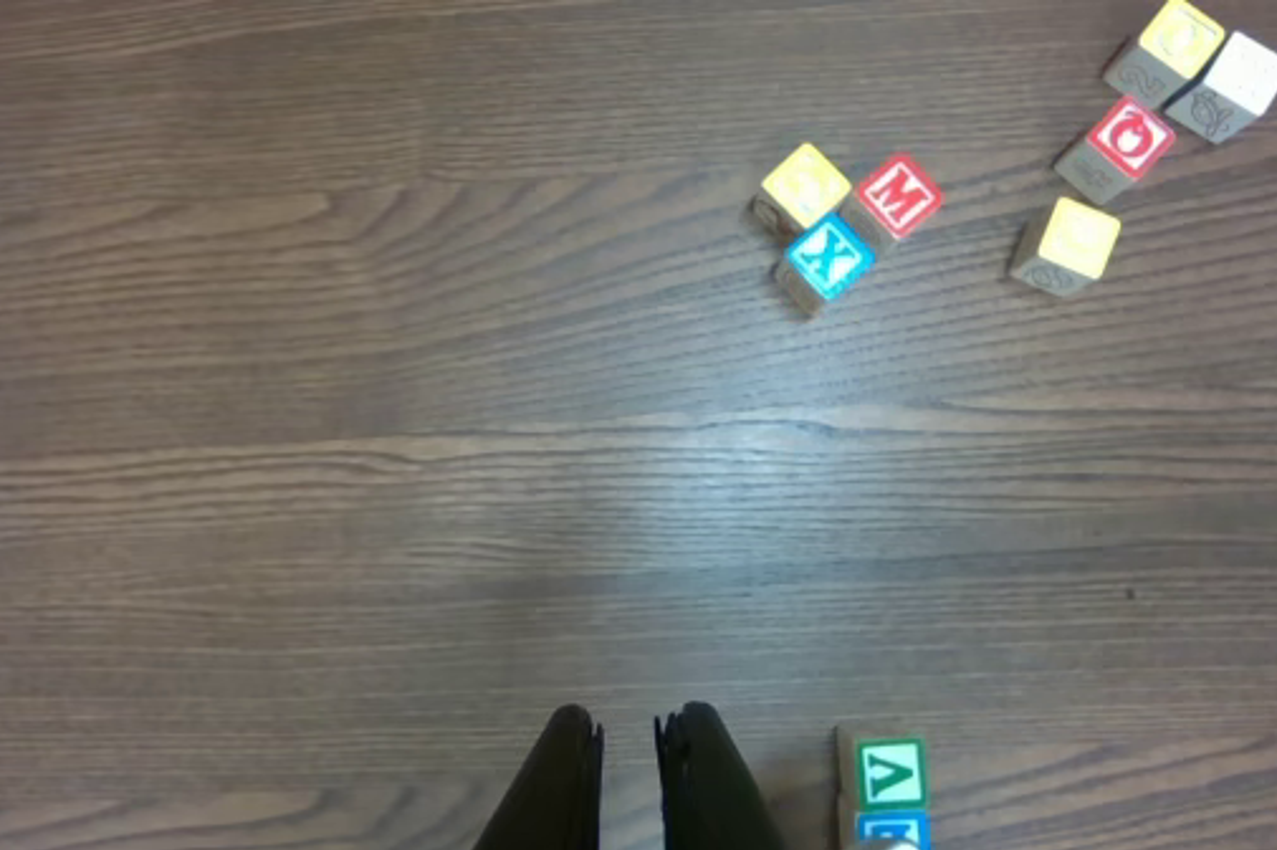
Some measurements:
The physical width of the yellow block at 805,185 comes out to 3 centimetres.
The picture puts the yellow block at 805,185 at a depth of 37 centimetres.
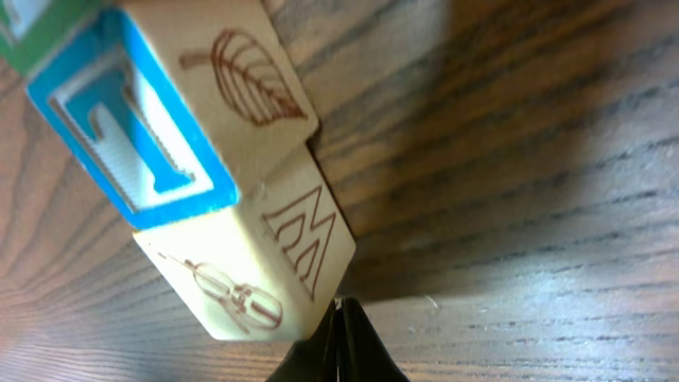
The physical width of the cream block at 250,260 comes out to 4 centimetres.
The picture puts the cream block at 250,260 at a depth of 6 centimetres.
